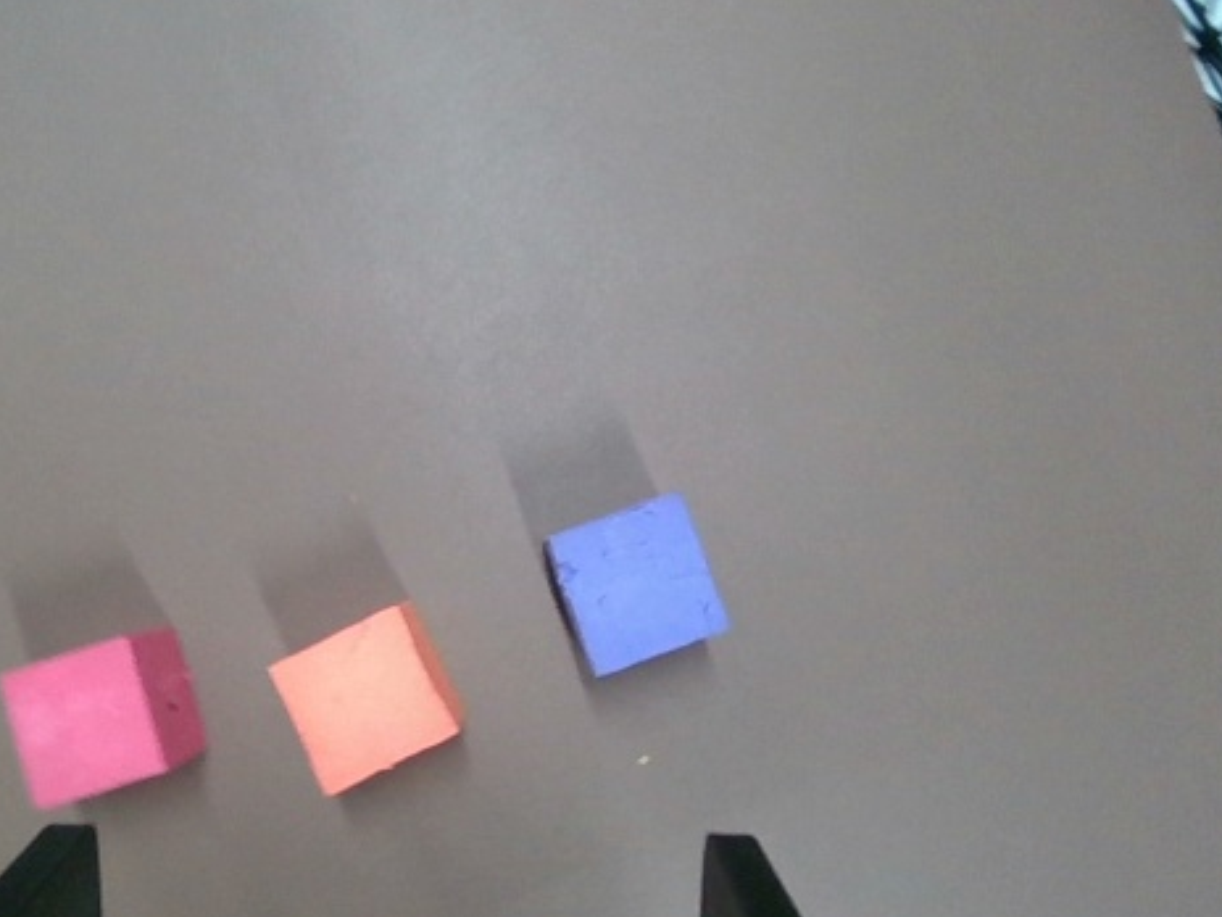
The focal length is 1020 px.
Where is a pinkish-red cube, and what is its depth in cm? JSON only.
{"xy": [104, 718], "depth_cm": 43.1}
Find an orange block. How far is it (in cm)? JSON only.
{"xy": [364, 694], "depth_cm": 42.7}
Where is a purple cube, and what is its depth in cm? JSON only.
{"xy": [636, 583], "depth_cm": 42.6}
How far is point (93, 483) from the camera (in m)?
0.494
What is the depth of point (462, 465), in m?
0.487
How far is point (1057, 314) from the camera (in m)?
0.478
